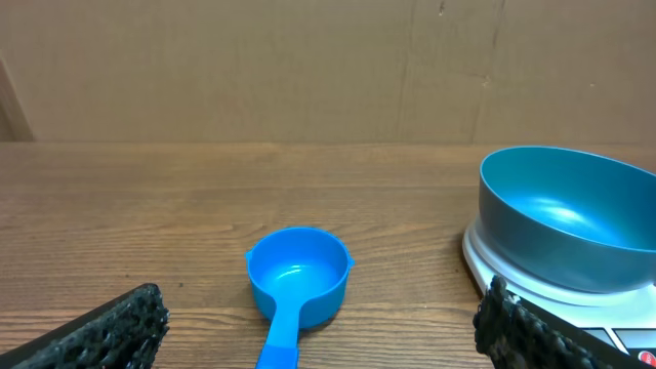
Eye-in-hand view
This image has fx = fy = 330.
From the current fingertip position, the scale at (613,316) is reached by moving 232 mm to the right, 142 mm down and 124 mm forward.
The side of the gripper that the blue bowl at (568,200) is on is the right.
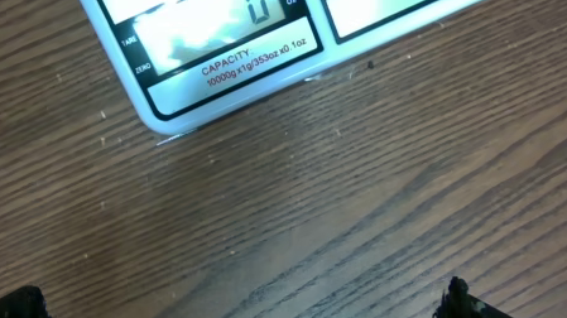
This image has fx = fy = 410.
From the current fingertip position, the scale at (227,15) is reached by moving 7 mm to the left, 56 mm up and 87 mm forward.
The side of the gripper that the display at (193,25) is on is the left.
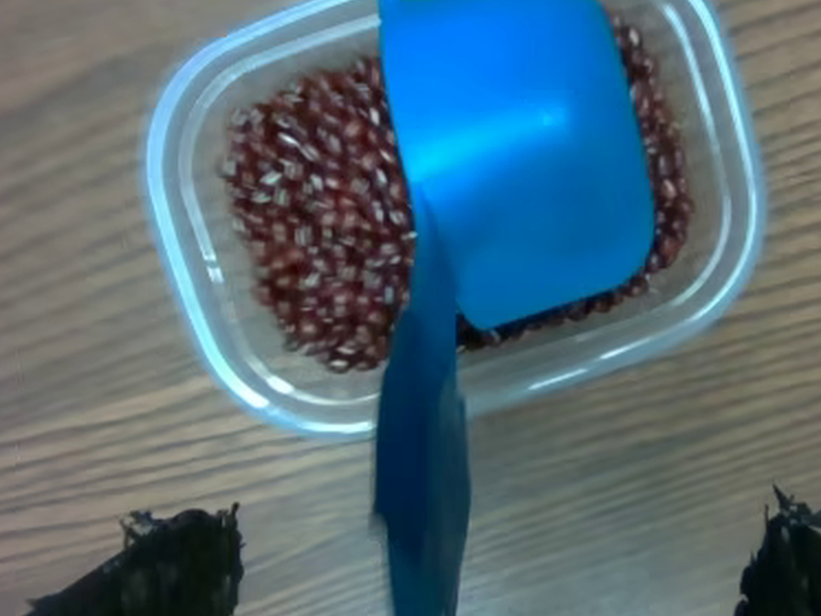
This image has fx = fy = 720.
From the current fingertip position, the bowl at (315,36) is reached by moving 50 mm to the left, 54 mm up and 127 mm forward.
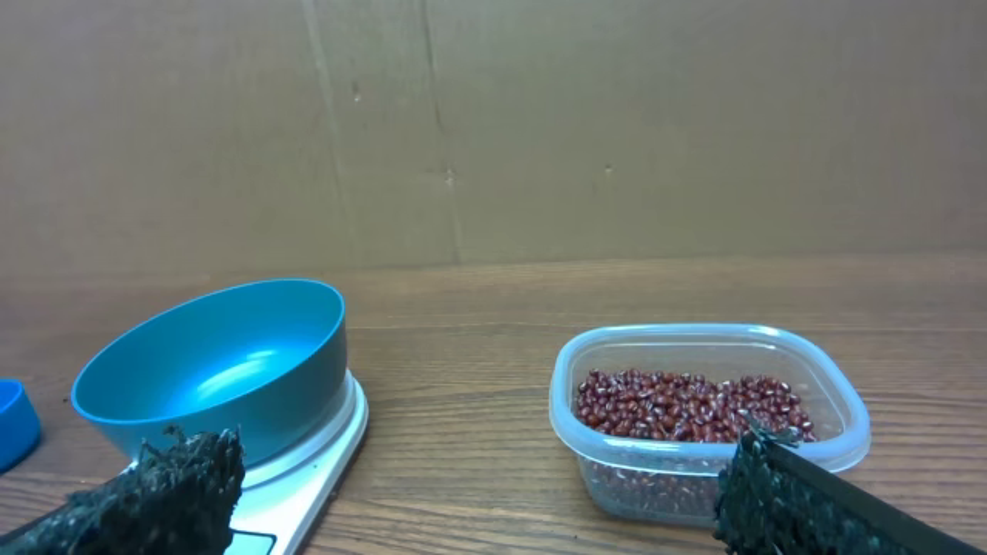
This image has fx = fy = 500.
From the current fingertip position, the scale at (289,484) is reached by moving 128 mm to the left, 180 mm down and 158 mm forward.
